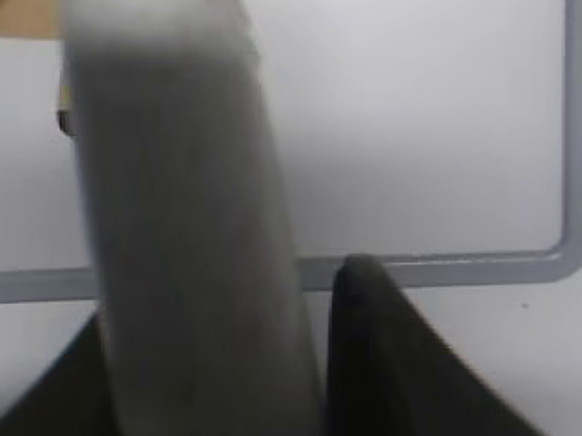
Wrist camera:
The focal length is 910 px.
Q: Depth-wise, the surface at x=215, y=435 or the surface at x=58, y=97: which comes first? Reply in plain English.
A: The surface at x=215, y=435.
Q: Find the depth of the surface at x=549, y=17. [mm] Reply in plain English.
A: It's roughly 193 millimeters from the lens.
Q: The surface at x=127, y=323 and the surface at x=13, y=256: which is further from the camera? Reply in plain English.
A: The surface at x=13, y=256 is more distant.
Q: Which is the far one, the surface at x=96, y=384 or the surface at x=334, y=109? Reply in plain English.
A: That would be the surface at x=334, y=109.
Q: If I drew a straight line from the surface at x=127, y=323 to the surface at x=13, y=256, how long would it be (mm)? Reply in plain English.
A: They're about 145 millimeters apart.
Q: Next, the distance between the surface at x=215, y=435 and the surface at x=334, y=109. [mm] Reply in plain English.
A: Looks like 130 millimeters.
Q: How far are the surface at x=96, y=384 and the surface at x=549, y=17 from each other (mm)? Reply in plain English.
A: My estimate is 141 millimeters.
